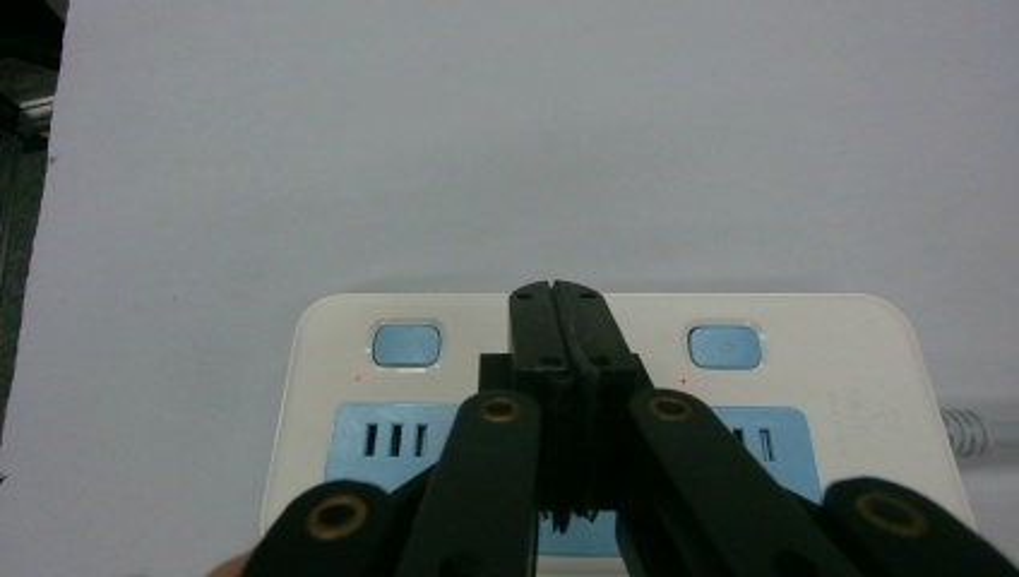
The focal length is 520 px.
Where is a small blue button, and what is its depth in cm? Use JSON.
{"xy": [724, 344], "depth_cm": 13.6}
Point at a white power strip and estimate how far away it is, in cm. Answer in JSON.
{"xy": [832, 366], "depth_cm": 13.2}
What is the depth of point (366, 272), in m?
0.183
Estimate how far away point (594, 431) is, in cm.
7.8
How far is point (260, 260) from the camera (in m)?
0.187
